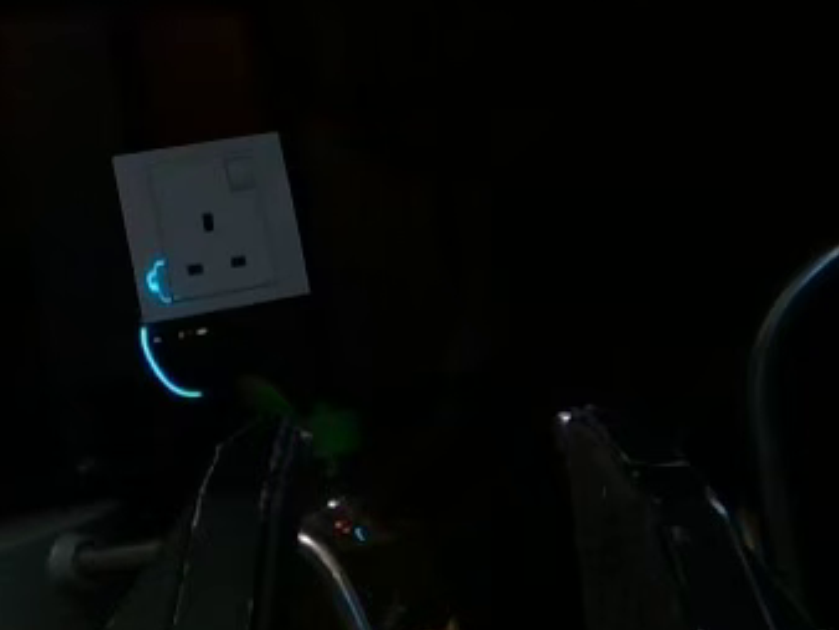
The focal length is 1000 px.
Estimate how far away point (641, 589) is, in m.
0.083
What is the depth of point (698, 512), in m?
0.082
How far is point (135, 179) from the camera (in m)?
0.495
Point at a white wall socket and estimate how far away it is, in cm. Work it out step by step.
Position in the image: (209, 207)
Opposite edges: (195, 146), (226, 306)
Size in pixels = sqrt((226 - 195)**2 + (306 - 146)**2) = 163 px
Physical size ~ 8.2 cm
Distance from the camera = focal length * physical size / size in pixels = 1000 * 8.2 / 163 = 50.3 cm
